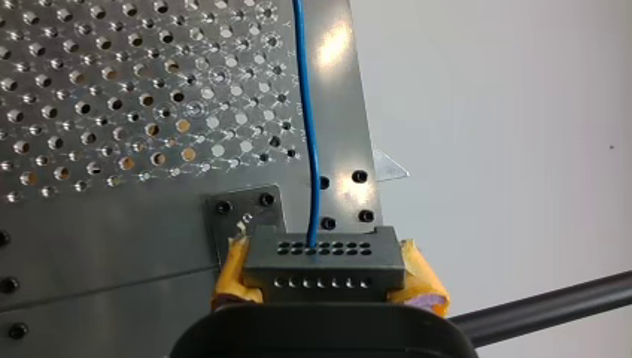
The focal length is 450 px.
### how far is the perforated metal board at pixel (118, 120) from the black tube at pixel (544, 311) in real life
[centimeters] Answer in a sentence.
My estimate is 38.7 centimeters.

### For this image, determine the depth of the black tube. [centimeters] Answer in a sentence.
It's about 40.7 centimeters away.

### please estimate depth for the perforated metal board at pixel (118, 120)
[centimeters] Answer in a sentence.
That's 29.8 centimeters.

